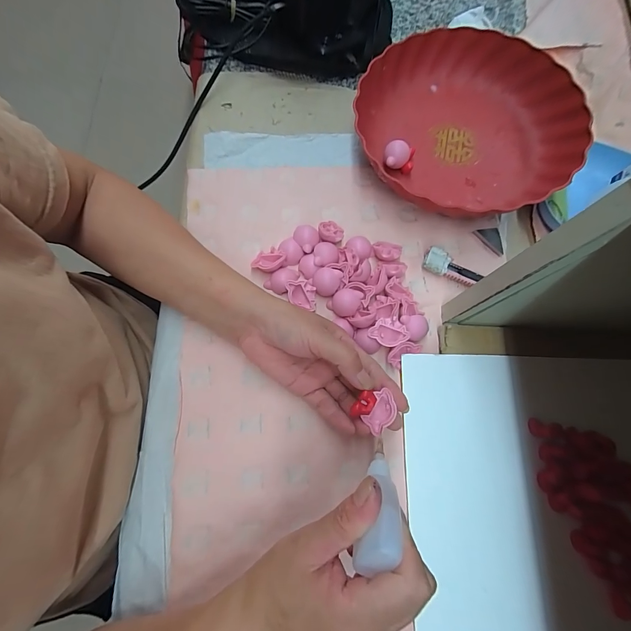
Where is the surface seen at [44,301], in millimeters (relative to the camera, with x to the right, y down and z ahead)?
(-177, -9, 220)

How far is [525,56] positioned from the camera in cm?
41.0

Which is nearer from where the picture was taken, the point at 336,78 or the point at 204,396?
the point at 204,396

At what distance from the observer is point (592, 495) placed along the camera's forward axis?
0.984ft

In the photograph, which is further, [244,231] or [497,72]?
[497,72]

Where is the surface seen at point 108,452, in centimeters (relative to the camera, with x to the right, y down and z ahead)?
(-16.6, 11.0, 27.0)

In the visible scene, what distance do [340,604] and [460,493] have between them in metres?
0.256

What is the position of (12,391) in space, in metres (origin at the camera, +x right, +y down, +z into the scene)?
(-0.176, 0.044, 0.196)

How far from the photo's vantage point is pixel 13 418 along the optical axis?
7.75 inches

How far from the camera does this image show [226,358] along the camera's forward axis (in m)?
0.324

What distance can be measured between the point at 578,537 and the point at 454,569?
0.434 feet

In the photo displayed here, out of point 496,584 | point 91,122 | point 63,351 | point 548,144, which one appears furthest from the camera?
point 91,122

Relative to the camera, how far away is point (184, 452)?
0.295 meters

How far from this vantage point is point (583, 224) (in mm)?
187

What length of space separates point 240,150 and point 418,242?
0.232 m

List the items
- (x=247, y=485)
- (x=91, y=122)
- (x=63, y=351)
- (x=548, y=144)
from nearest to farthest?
(x=63, y=351), (x=247, y=485), (x=548, y=144), (x=91, y=122)

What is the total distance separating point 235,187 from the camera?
15.08 inches

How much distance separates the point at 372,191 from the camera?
39.5 cm

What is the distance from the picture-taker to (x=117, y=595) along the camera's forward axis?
27.1 centimetres

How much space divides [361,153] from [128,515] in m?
0.439

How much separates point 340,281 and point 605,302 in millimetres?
236

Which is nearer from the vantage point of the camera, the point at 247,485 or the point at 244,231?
the point at 247,485

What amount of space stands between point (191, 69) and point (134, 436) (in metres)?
0.447
